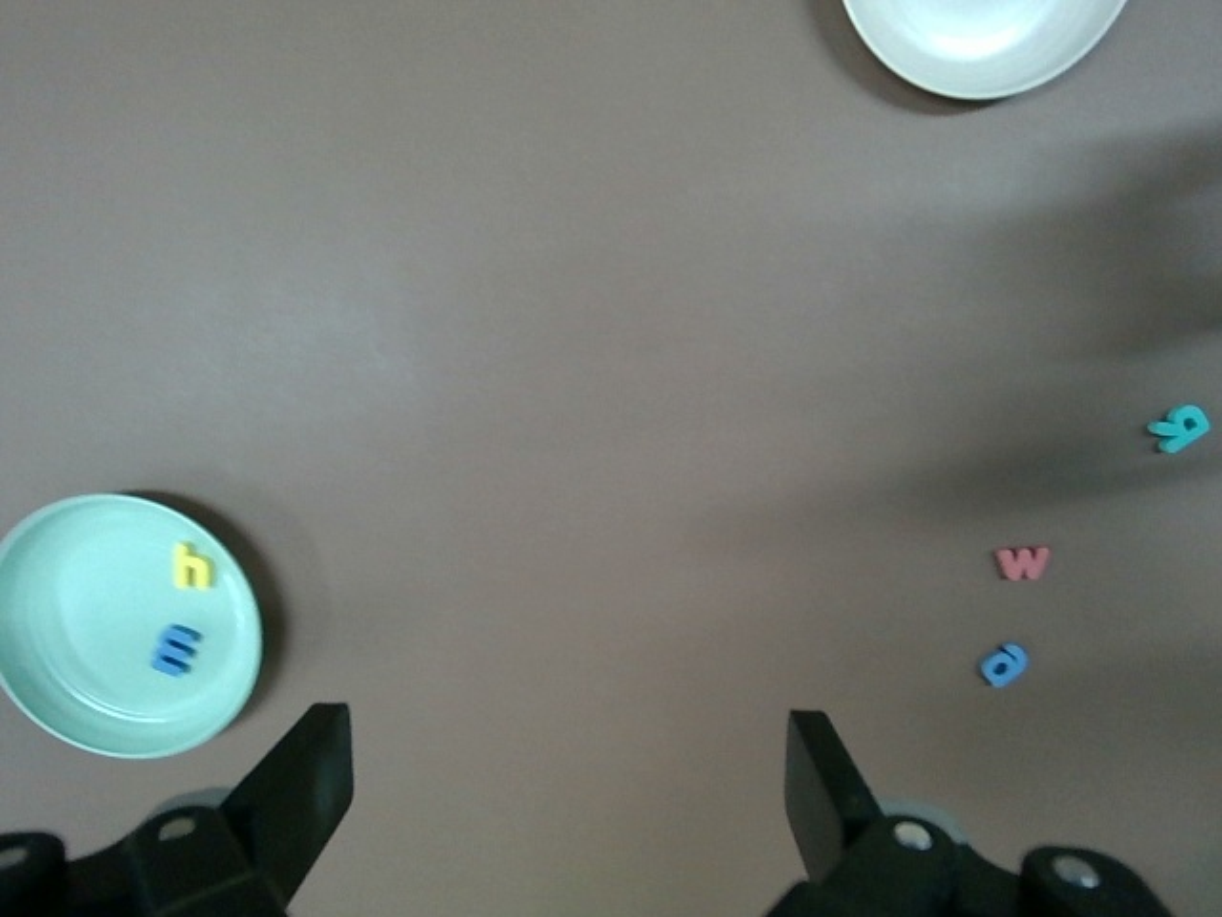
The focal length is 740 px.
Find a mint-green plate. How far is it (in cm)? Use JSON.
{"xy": [90, 597], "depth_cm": 54.7}
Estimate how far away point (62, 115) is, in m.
0.499
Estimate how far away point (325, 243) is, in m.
0.513
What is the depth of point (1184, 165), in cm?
51.0
